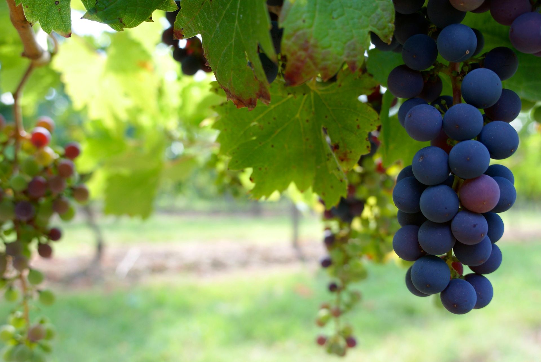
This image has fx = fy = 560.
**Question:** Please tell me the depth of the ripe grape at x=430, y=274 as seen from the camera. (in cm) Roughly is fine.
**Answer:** 19cm

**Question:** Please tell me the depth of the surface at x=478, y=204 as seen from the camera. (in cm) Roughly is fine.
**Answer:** 19cm

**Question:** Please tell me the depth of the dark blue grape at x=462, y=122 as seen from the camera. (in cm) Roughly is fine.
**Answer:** 19cm

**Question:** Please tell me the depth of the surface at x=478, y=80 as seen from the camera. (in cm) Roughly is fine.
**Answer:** 19cm

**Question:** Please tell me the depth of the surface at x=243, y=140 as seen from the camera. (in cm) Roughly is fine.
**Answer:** 28cm

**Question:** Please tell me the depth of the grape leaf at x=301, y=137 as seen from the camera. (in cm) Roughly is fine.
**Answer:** 27cm

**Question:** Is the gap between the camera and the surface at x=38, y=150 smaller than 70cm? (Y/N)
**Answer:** Y

